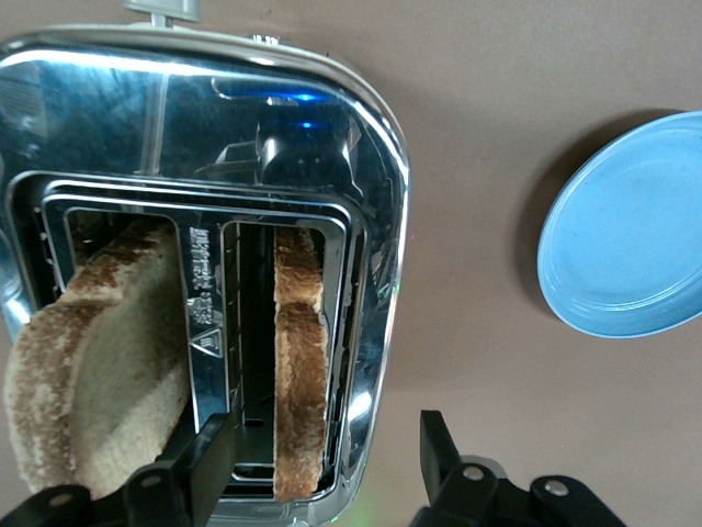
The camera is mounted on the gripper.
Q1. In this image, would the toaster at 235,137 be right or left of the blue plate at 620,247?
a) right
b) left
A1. b

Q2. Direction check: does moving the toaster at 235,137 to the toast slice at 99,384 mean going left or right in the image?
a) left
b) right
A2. a

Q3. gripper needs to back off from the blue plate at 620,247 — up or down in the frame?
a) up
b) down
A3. b

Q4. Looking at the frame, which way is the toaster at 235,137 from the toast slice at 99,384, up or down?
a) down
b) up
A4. b

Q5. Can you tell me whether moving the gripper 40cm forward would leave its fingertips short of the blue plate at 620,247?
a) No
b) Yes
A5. a

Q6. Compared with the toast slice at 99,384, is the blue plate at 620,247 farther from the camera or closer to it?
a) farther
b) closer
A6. a

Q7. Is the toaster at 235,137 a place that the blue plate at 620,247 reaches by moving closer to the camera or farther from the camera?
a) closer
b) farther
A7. a

